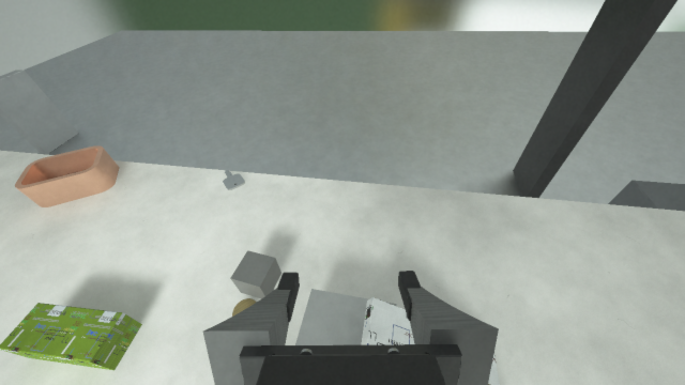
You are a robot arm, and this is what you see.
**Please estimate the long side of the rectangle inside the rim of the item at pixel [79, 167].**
8.7cm

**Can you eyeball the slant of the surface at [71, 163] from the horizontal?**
90 degrees

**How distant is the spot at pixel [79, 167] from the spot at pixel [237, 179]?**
26.4cm

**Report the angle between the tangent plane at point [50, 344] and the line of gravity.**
90 degrees

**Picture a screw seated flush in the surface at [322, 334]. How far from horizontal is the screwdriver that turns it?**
90 degrees

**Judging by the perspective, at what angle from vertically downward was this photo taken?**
44 degrees

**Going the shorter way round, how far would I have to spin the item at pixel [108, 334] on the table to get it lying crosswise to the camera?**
7 degrees

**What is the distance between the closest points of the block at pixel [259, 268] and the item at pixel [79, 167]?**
29.4cm

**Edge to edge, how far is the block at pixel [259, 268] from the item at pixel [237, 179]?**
14.2cm

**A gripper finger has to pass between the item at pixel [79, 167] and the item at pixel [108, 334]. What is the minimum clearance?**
19.7cm

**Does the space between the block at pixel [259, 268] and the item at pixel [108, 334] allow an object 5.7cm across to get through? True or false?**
True

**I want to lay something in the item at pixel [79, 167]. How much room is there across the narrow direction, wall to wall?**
5.9cm

